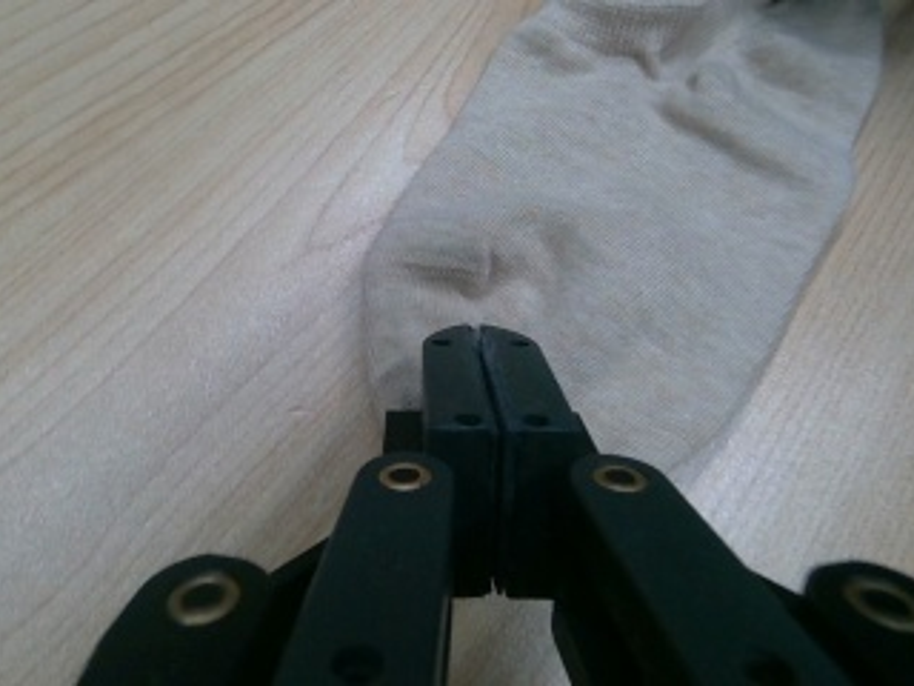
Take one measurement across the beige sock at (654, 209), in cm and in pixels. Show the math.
Physical size ≈ 8.9 cm
Edges: (431, 162), (825, 246)
Size in the image = √((825 − 431)² + (246 − 162)²) = 403 px
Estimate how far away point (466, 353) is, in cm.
9.3
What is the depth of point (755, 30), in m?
0.156
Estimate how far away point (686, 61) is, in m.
0.151
